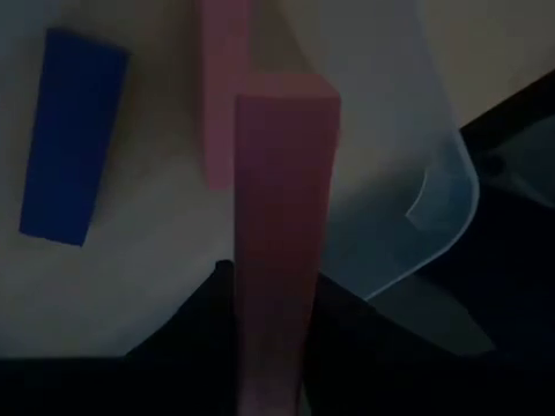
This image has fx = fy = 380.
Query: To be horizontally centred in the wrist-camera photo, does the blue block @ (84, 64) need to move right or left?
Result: right
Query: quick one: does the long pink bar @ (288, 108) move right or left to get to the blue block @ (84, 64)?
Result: left
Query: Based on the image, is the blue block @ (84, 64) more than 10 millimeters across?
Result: yes
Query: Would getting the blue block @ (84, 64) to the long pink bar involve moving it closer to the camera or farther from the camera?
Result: closer
